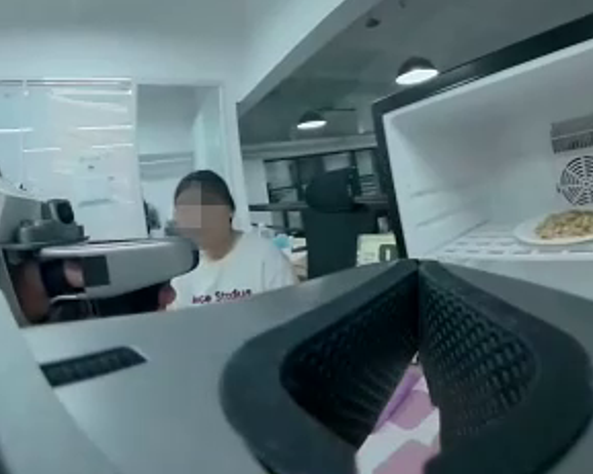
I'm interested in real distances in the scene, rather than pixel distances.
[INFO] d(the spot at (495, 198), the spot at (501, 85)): 27.7 cm
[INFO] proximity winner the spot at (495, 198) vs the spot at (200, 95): The spot at (495, 198)
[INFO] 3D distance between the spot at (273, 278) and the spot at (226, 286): 16.5 cm
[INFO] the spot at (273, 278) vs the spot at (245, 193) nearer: The spot at (273, 278)
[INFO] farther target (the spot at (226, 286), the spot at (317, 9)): The spot at (317, 9)
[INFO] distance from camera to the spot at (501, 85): 22.5 cm
